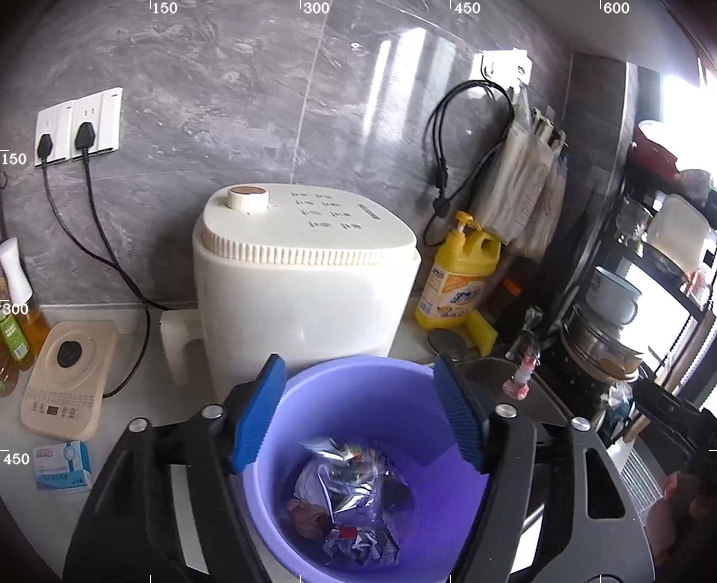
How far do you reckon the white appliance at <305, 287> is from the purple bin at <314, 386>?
approximately 78 mm
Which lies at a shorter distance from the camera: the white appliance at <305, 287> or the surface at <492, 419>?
the surface at <492, 419>
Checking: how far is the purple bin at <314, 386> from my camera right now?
approximately 199 mm
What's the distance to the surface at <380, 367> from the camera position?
approximately 225 mm
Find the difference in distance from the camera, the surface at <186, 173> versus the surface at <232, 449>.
approximately 228 mm
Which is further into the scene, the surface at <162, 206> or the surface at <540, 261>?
the surface at <540, 261>
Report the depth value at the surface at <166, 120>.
approximately 239 mm
